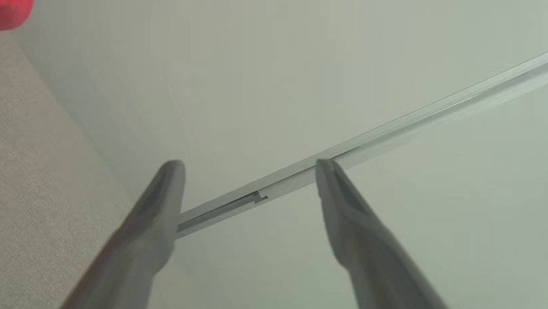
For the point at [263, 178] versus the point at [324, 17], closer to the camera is the point at [324, 17].
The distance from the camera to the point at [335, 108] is 71 centimetres.
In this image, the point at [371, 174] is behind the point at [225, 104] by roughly 15 centimetres.
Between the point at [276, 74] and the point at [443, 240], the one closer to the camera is the point at [276, 74].
